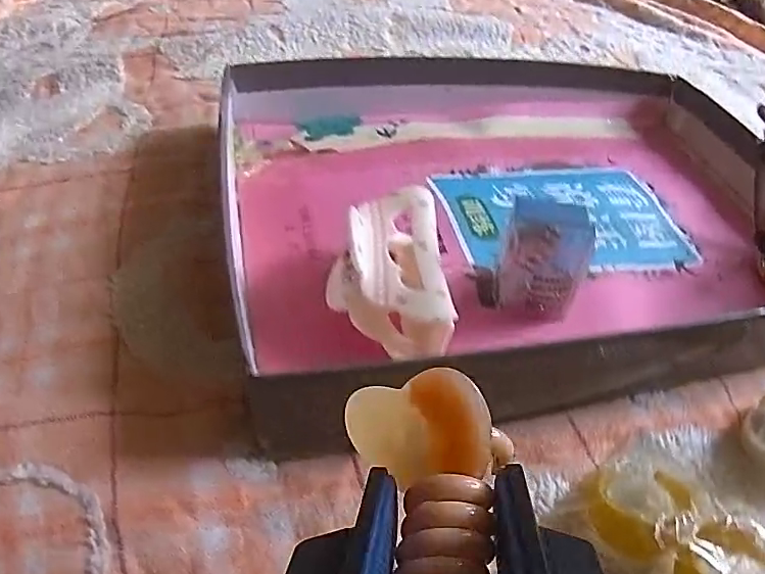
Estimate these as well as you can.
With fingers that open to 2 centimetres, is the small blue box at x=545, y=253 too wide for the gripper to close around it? Yes.
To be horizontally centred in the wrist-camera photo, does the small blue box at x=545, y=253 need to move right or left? Left.
